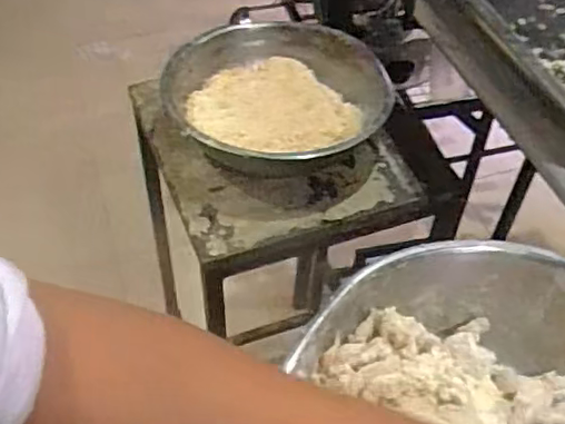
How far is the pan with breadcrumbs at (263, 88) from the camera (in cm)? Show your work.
Opposite edges: (169, 116), (386, 70)
Physical span ≈ 24.5 cm
Apparent span = √((386 − 169)² + (116 − 70)²) = 222 px
Focal length ≈ 670 px
Distance = focal length × physical span ÷ apparent span = 670 × 24.5 ÷ 222 = 73.9 cm
